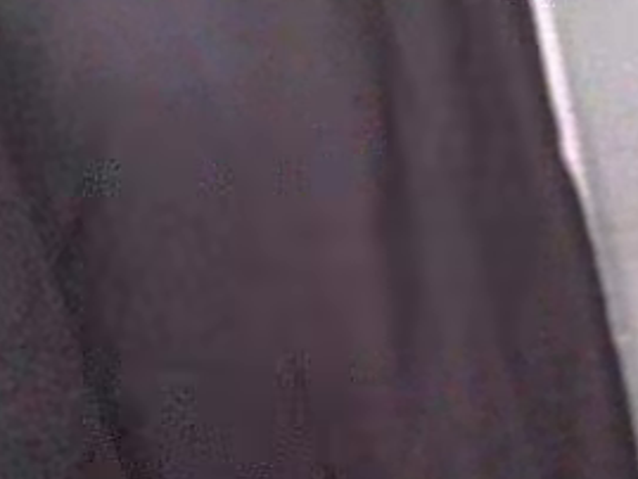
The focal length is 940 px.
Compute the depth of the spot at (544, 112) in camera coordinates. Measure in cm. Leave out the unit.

88.7

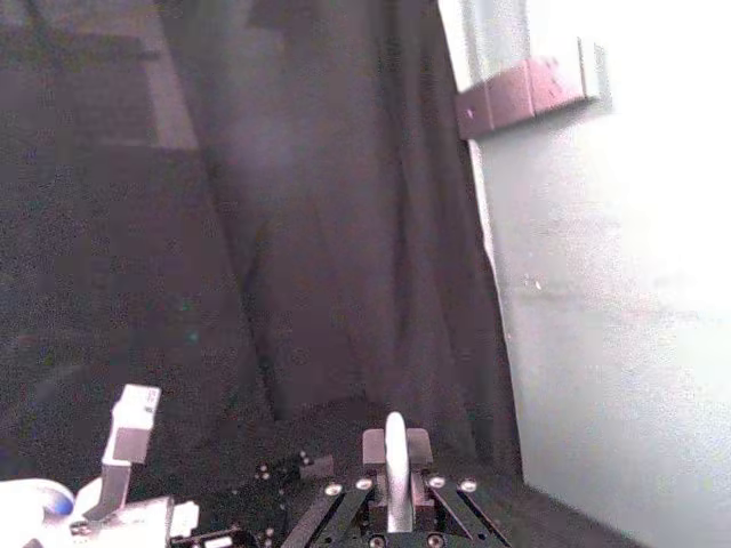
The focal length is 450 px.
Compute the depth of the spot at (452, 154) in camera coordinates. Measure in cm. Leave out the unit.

87.6

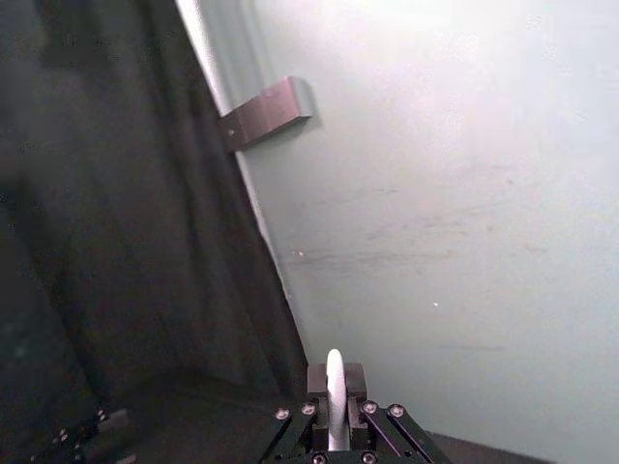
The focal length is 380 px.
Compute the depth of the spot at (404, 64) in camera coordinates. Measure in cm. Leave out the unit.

65.8

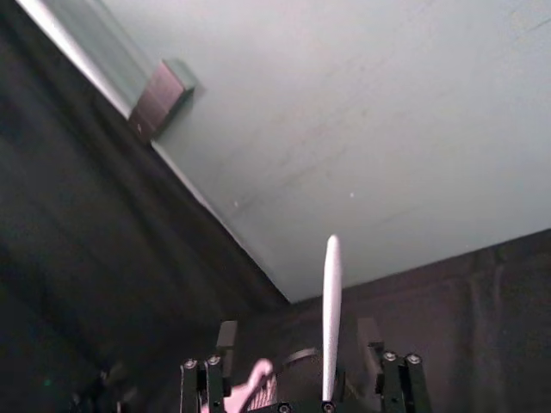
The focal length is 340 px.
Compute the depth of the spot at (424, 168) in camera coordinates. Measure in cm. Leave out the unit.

67.4

